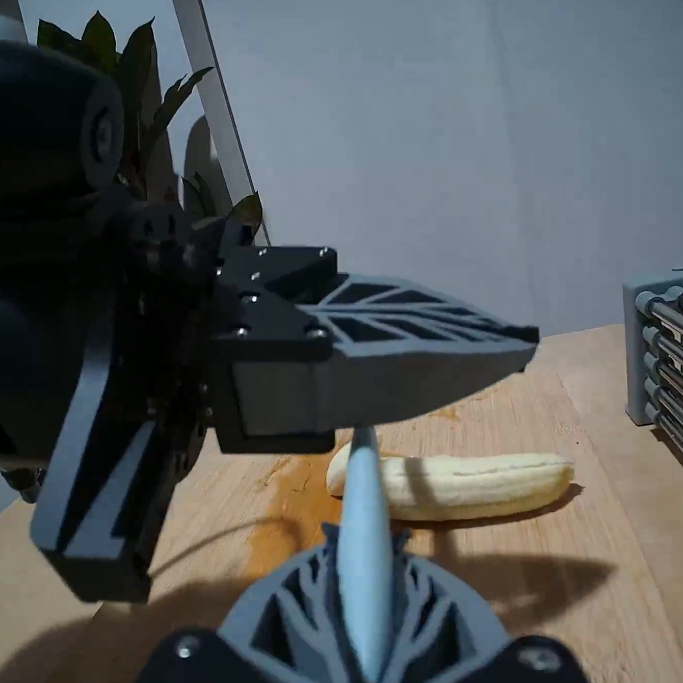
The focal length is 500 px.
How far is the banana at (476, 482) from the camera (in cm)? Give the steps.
Actual span ≈ 2.8 cm
Edge pixels: (476, 457), (477, 517)
Span in the image = sqrt((477 - 476)^2 + (517 - 457)^2) = 60 px
Depth = focal length * actual span / span in the image = 500 * 2.8 / 60 = 23.3 cm
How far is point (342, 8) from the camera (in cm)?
127.9
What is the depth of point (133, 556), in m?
0.088
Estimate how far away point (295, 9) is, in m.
1.293
